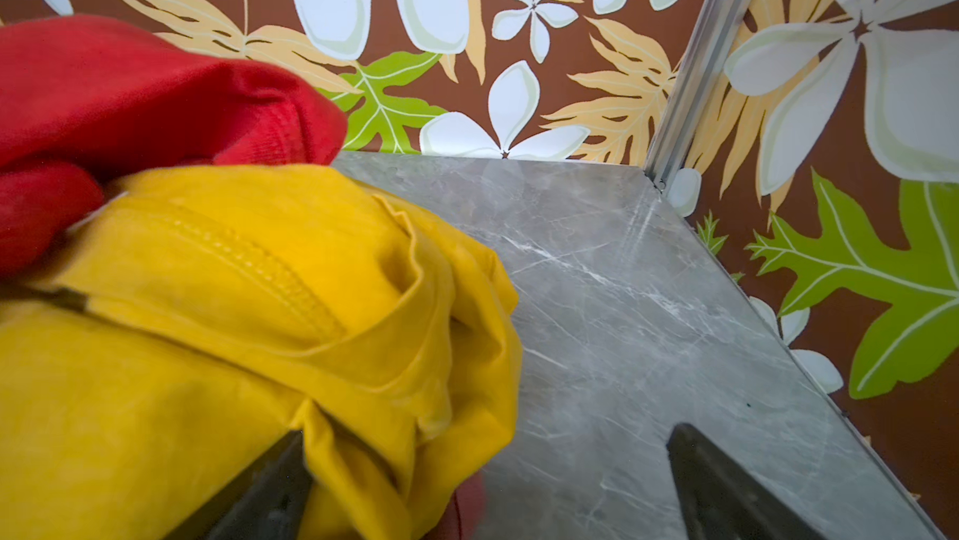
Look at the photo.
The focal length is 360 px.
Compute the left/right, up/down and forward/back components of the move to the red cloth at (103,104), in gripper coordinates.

left 8.9 cm, up 7.7 cm, forward 2.7 cm

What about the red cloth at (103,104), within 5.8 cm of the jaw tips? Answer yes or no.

no

